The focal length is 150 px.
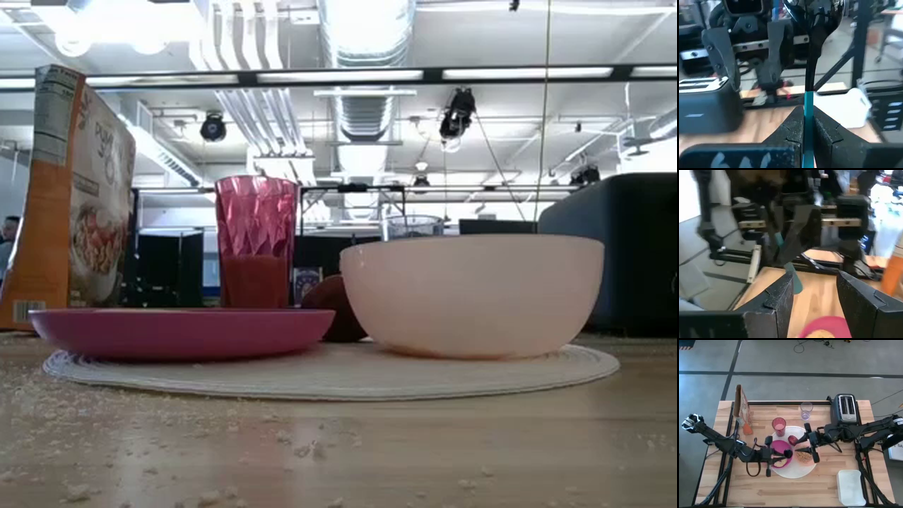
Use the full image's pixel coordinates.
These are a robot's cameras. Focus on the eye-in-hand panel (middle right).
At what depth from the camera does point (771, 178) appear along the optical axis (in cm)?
18.6

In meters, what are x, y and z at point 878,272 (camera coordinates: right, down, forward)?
(0.361, 0.078, 0.594)

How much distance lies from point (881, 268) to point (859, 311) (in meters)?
0.641

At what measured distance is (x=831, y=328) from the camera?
1.304 feet

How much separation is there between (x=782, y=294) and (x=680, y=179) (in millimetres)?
4812

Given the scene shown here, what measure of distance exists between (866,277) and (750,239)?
20.02 inches

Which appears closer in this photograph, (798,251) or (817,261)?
(798,251)

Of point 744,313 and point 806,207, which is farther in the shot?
point 806,207

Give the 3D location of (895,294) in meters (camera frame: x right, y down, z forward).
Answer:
(0.333, 0.130, 0.450)

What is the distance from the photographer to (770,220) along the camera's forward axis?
7.59 inches

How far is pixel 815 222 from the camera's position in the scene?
173mm

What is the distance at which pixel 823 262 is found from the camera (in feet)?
2.166

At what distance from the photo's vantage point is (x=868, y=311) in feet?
0.214

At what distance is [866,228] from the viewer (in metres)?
0.179

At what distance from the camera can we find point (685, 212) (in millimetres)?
4017

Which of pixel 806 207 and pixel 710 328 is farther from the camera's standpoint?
pixel 806 207

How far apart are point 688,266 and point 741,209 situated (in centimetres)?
79.1

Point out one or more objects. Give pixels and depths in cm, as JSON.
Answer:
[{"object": "wooden table", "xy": [812, 293], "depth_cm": 54.3}, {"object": "magenta bowl", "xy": [824, 327], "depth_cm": 40.0}]
